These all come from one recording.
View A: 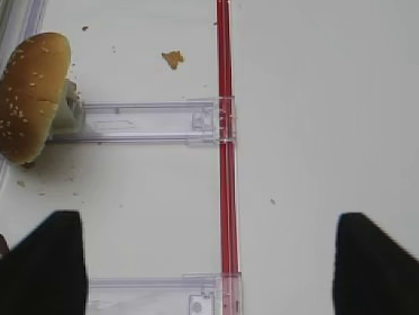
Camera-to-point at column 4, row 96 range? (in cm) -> about 33.4 cm
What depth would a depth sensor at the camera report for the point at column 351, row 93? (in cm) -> about 41.8 cm
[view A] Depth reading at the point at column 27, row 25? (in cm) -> about 46.0 cm
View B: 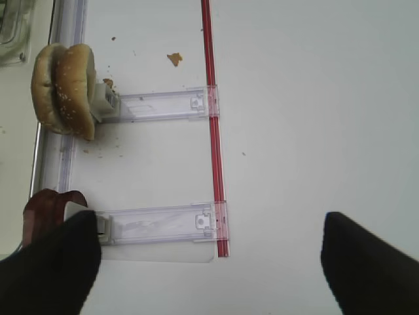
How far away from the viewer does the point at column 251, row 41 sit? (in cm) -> about 39.4 cm
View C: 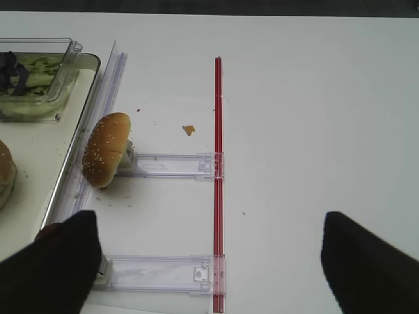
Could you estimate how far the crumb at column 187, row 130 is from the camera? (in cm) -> about 45.0 cm
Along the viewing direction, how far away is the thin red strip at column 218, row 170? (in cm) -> about 40.7 cm
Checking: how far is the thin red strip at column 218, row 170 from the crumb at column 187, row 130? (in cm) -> about 8.0 cm
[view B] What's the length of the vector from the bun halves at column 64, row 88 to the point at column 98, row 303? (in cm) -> about 19.7 cm
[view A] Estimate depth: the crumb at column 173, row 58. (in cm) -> about 43.9 cm
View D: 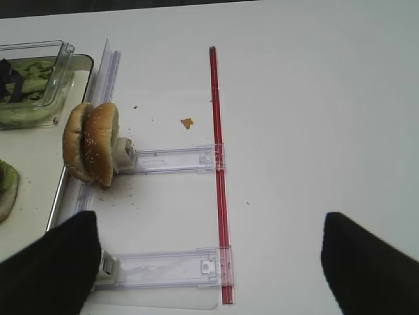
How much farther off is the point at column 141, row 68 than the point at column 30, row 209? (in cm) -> about 14.5 cm
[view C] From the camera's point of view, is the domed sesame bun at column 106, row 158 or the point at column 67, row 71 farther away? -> the point at column 67, row 71
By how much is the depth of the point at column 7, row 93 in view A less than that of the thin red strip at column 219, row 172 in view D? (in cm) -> 6.2 cm
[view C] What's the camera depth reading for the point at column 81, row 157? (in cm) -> about 41.6 cm
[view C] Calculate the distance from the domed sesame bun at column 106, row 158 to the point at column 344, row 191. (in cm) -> about 27.9 cm
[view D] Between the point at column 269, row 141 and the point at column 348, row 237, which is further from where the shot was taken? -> the point at column 269, row 141
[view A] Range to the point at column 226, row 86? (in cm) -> about 42.4 cm
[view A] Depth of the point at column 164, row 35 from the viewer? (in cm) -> about 45.3 cm
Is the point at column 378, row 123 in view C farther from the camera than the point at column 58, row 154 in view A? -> yes
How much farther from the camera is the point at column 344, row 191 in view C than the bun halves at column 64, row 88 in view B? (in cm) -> 11.5 cm
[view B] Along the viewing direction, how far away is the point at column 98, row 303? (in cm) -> about 30.1 cm
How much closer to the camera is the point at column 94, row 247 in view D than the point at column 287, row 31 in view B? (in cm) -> 28.3 cm
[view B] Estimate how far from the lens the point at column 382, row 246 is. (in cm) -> about 9.1 cm
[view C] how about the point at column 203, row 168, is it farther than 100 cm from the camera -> no
